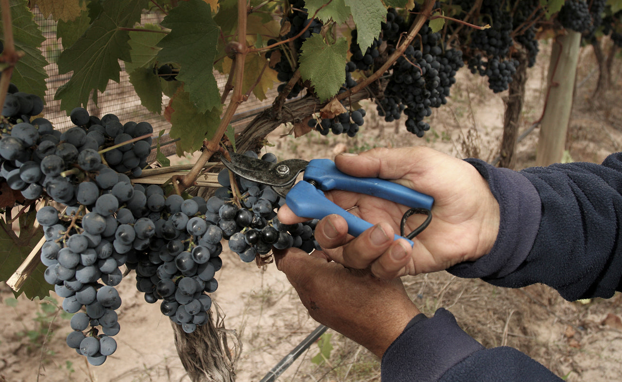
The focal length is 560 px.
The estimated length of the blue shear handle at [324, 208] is 10.9 cm.
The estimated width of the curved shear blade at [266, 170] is 1.8 cm.
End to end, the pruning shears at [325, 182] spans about 18.0 cm.
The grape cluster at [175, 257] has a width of 7.5 cm.
